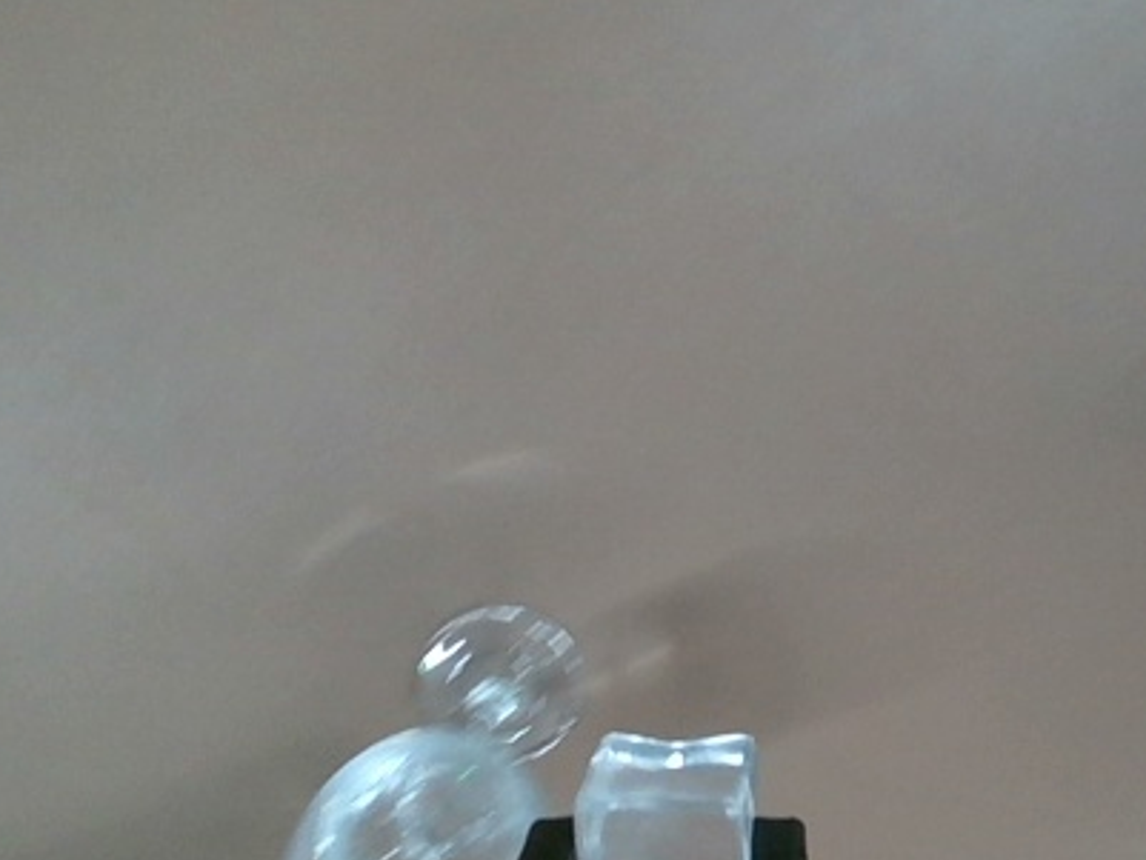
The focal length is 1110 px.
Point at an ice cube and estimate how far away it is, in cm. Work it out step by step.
Position in the image: (667, 827)
Edges: (575, 828), (749, 832)
Apparent size = sqrt((749 - 575)^2 + (832 - 828)^2) = 174 px
Physical size ≈ 2.4 cm
Distance = focal length * physical size / apparent size = 1110 * 2.4 / 174 = 15.3 cm
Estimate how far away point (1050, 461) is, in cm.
46.9
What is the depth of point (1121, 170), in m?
0.45
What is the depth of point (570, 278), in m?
0.45
